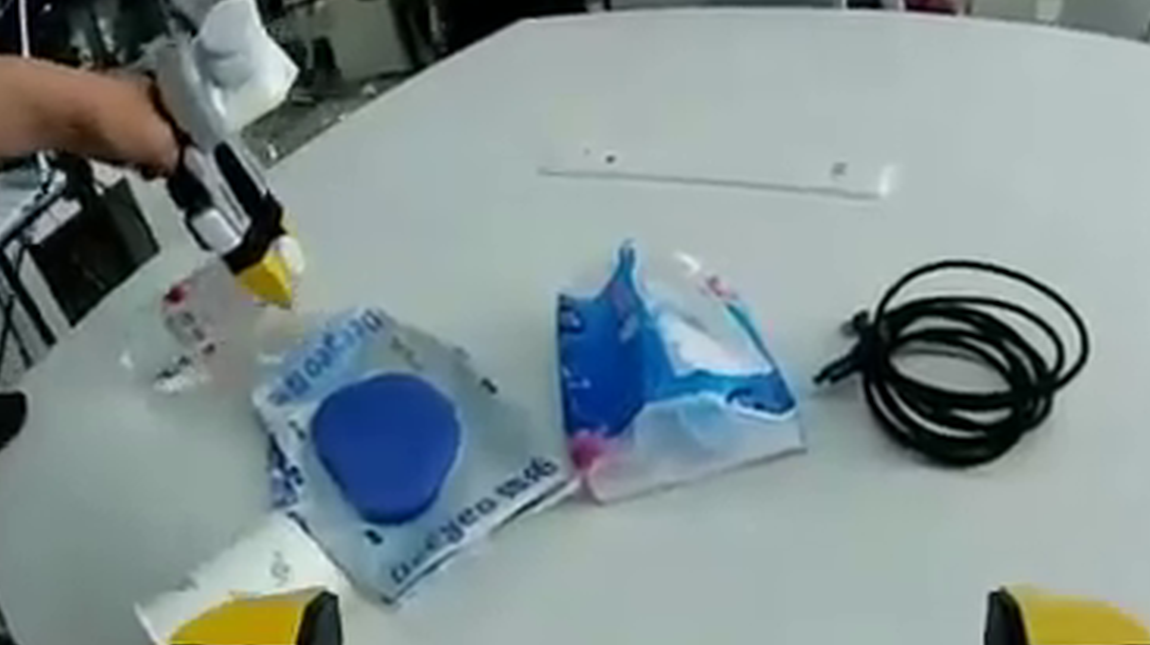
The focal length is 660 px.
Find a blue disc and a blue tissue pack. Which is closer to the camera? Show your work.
Blue disc: at (386, 433), depth ≈ 34.4 cm
Blue tissue pack: at (672, 386), depth ≈ 28.3 cm
Compare the depths: 28.3 < 34.4
Answer: blue tissue pack
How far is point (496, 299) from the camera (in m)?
0.446
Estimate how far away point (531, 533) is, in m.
0.290
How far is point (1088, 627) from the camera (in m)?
0.077
